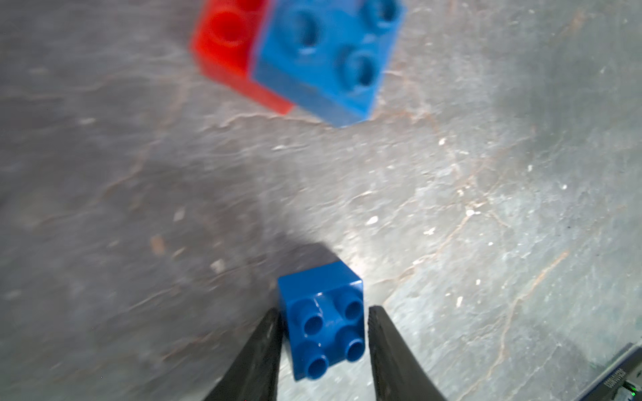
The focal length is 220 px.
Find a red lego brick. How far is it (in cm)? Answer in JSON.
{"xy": [228, 28], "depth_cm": 6.1}
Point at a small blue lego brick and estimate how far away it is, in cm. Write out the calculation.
Pixel: (322, 293)
Endpoints: (285, 326), (363, 315)
Apparent size = sqrt((363 - 285)**2 + (326 - 315)**2) = 79 px
True size ~ 3.0 cm
Distance from the camera = focal length * true size / apparent size = 220 * 3.0 / 79 = 8.4 cm
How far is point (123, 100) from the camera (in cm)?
7.1
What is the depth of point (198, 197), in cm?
8.2
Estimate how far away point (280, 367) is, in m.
0.102
